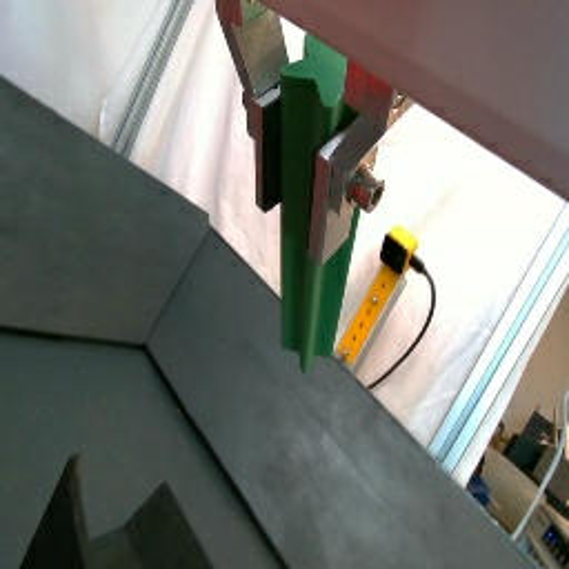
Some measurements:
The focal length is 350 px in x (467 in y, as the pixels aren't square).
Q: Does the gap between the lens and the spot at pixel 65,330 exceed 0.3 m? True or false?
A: True.
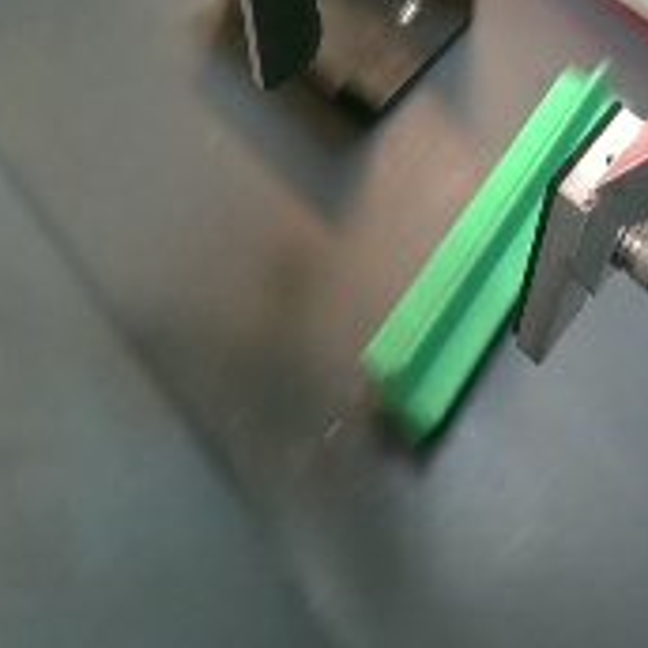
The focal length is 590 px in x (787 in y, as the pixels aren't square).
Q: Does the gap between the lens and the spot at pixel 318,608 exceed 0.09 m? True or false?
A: True.
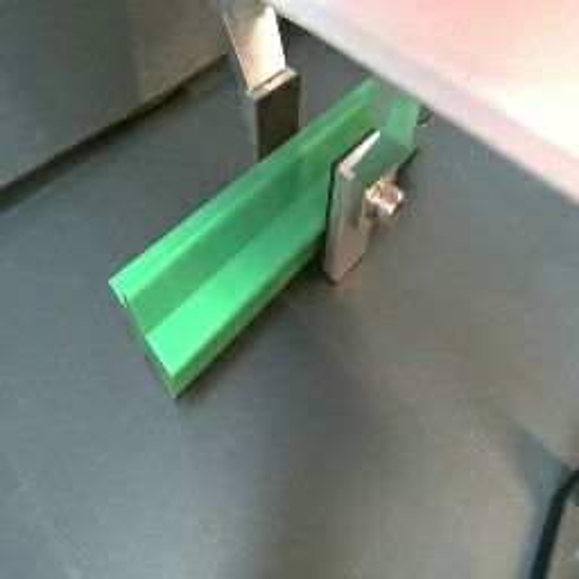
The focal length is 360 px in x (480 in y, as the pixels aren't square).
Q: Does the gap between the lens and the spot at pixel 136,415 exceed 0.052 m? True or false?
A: True.
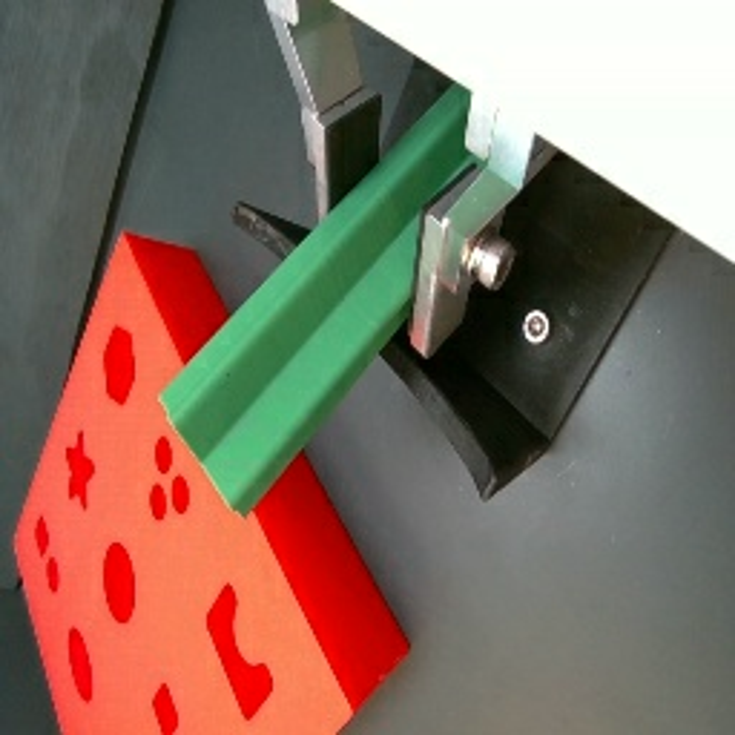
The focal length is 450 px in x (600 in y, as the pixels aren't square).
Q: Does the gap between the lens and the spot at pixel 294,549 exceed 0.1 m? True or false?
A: True.
